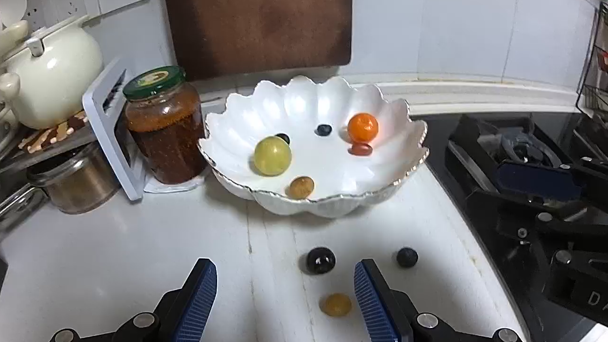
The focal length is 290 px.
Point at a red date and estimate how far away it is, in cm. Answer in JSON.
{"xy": [360, 150], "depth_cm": 38.1}
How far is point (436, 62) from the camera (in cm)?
46.2
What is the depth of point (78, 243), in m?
0.316
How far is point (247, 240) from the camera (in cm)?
30.9
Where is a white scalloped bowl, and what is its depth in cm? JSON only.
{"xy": [325, 200], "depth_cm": 24.8}
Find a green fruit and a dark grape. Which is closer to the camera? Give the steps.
Green fruit: at (273, 155), depth ≈ 34.6 cm
Dark grape: at (320, 260), depth ≈ 26.0 cm
Depths: 26.0 < 34.6
Answer: dark grape
